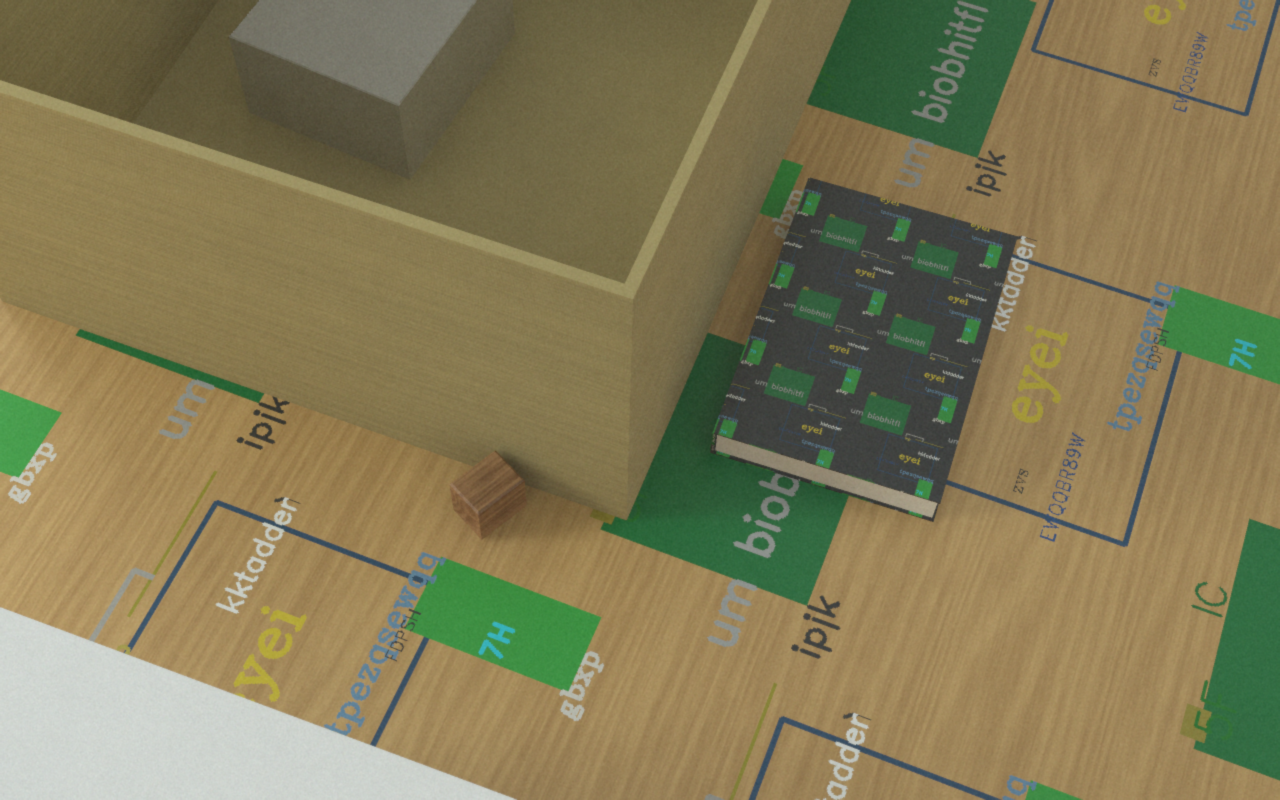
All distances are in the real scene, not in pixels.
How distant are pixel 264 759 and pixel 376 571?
0.32 metres

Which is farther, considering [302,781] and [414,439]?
[414,439]

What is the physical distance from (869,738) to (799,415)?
185mm

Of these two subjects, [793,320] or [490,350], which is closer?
[490,350]

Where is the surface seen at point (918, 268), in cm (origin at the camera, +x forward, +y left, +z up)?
(102.2, -16.6, 7.8)

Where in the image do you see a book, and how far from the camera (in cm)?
(866, 349), 99.2 cm

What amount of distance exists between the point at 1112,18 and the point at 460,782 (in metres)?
0.78

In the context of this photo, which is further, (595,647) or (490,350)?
(595,647)

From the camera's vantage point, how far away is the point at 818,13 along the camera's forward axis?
103.6cm

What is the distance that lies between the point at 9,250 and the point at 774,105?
0.44 meters

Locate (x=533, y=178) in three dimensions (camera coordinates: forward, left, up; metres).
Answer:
(1.076, 0.067, 0.139)

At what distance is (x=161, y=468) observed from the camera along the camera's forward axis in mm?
970

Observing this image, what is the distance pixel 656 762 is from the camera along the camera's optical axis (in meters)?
0.89

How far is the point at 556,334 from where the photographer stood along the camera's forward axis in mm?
820

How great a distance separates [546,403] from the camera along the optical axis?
0.88m

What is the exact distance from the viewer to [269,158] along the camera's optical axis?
1.08 meters

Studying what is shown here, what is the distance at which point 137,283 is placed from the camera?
36.96 inches

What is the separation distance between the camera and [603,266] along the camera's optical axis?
3.422 feet
